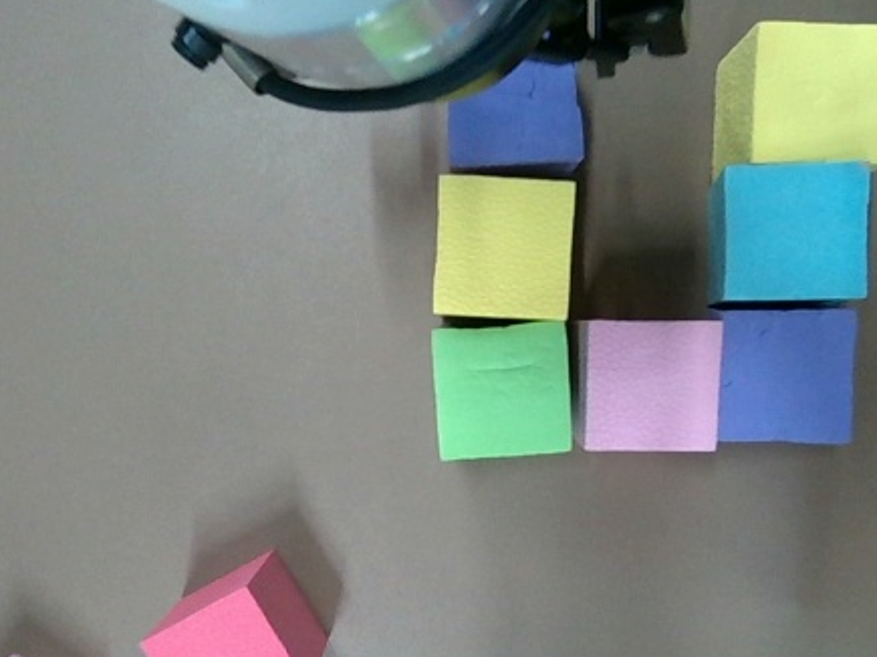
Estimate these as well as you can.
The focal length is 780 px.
Q: If the robot finishes with the green block at 500,375 and moves on to the yellow block at 805,87, is its sideways motion in the image to the right or left?
A) right
B) left
A: A
Q: Looking from the camera, where would a wedge on the green block at 500,375 stop it from drifting sideways into the yellow block at 805,87, right or left?
A) left
B) right
A: B
